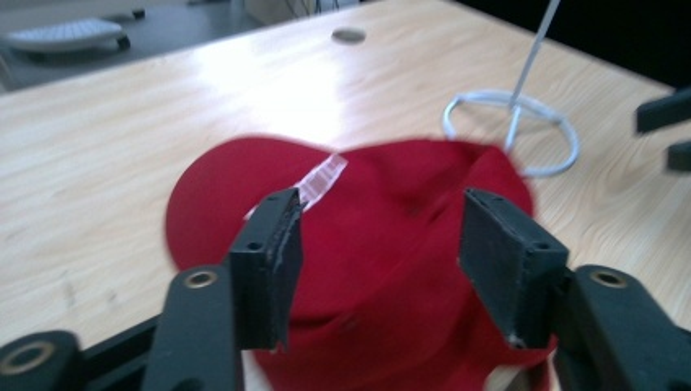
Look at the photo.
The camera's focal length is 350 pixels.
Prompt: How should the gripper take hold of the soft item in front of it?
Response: Pinch a raised fold gently

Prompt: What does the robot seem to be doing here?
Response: Grasping or handling a red fabric item

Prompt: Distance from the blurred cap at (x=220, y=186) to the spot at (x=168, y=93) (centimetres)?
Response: 16.9

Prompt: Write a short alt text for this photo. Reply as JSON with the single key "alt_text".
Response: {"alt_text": "A dark robot gripper over a red fabric item on a light wooden table, with a white wire ring stand behind it"}

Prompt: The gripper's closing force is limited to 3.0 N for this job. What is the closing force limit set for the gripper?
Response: 3.0 N

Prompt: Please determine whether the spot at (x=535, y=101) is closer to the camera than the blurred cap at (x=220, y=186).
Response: no

